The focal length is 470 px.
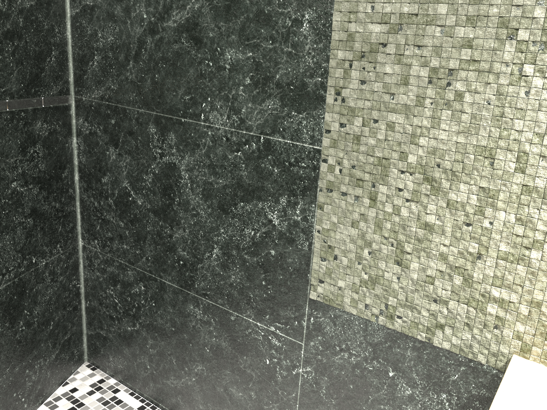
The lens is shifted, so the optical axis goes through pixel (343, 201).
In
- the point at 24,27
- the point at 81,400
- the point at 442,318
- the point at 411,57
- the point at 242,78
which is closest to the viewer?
the point at 411,57

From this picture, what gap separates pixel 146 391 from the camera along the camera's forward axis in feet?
5.69

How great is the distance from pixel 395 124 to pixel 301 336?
0.65m

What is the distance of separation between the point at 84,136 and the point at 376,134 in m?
1.14

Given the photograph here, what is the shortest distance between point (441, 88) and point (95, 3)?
1.17 m

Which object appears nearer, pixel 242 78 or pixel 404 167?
pixel 404 167

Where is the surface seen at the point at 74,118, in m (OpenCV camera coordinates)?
(-0.95, -0.29, 1.65)

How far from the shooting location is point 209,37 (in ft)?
4.13

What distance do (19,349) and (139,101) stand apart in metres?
0.90

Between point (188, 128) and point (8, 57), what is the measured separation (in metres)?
0.54

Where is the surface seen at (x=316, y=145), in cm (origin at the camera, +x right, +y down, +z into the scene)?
(-7, -14, 115)

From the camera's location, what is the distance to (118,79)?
58.4 inches

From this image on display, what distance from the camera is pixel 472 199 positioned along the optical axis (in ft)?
3.19

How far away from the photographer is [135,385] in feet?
5.79

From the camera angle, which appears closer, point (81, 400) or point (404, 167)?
point (404, 167)

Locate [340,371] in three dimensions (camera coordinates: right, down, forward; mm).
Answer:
(-10, 452, 1242)

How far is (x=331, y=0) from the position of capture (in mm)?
1053

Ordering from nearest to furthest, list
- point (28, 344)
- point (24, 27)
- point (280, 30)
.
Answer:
point (280, 30) → point (24, 27) → point (28, 344)

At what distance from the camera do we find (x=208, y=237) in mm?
1408

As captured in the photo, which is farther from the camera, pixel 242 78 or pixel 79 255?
pixel 79 255

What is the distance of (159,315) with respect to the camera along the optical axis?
5.27 ft

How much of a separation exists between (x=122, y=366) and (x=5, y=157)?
882mm

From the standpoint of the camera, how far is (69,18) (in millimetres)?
1553
